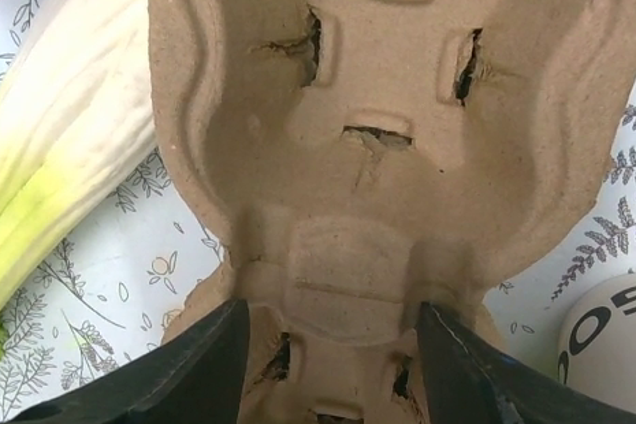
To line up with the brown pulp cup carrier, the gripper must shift right.
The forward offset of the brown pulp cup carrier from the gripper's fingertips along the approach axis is 5 centimeters.
